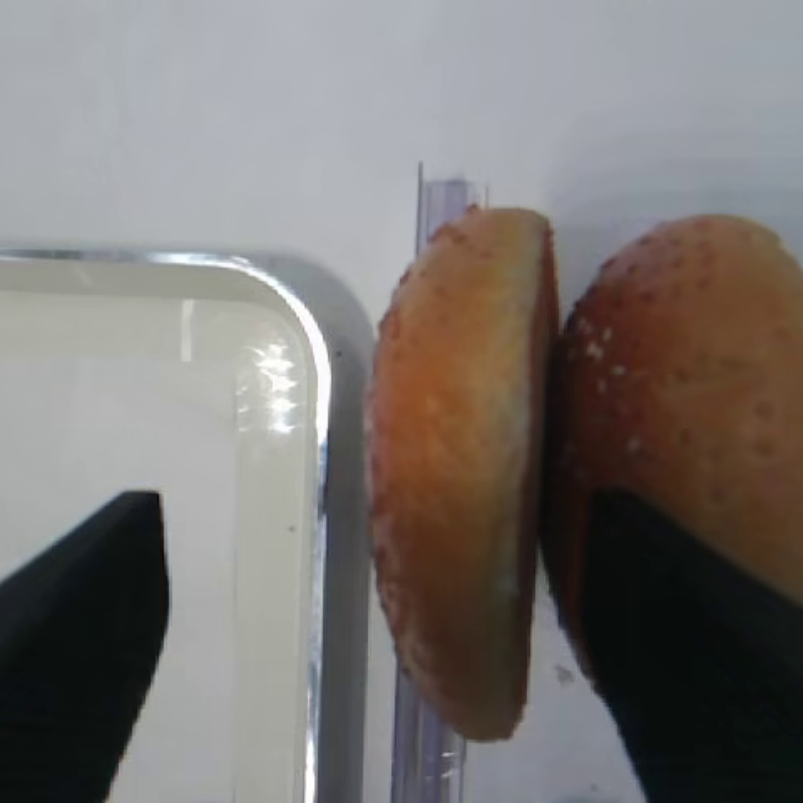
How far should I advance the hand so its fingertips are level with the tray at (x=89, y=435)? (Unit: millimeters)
around 100 millimeters
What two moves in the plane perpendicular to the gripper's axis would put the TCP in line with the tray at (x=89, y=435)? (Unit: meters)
left by 0.079 meters / down by 0.030 meters
